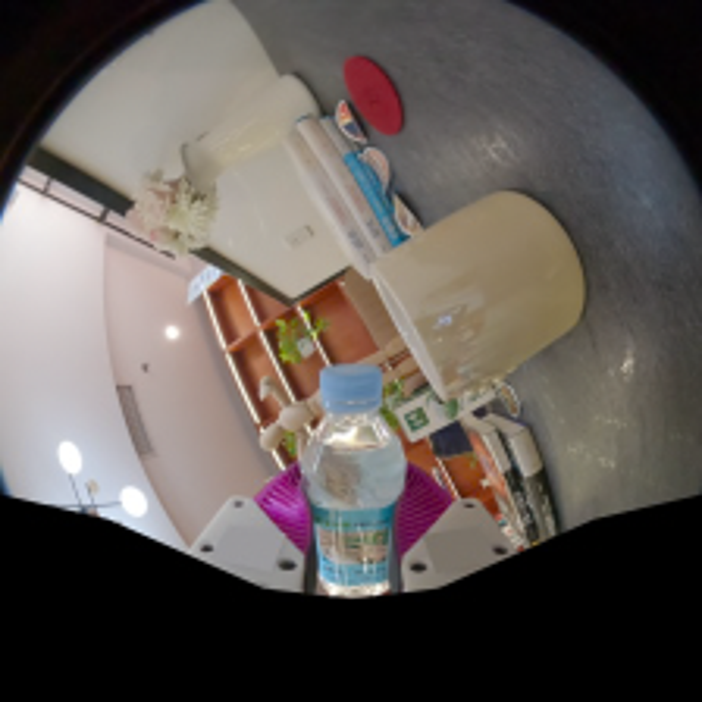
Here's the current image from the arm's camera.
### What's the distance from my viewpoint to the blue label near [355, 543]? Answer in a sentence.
The distance between the camera and the blue label near [355, 543] comes out to 0.10 m.

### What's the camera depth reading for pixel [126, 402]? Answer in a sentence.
The distance from the camera to pixel [126, 402] is 1.28 m.

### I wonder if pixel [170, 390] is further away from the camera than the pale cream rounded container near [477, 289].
yep

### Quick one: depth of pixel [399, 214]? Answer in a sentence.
The distance between the camera and pixel [399, 214] comes out to 0.29 m.

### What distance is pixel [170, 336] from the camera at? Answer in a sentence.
The distance between the lens and pixel [170, 336] is 1.97 m.

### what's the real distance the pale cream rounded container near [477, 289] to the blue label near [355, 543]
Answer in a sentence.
The distance from the pale cream rounded container near [477, 289] to the blue label near [355, 543] is 0.12 m.

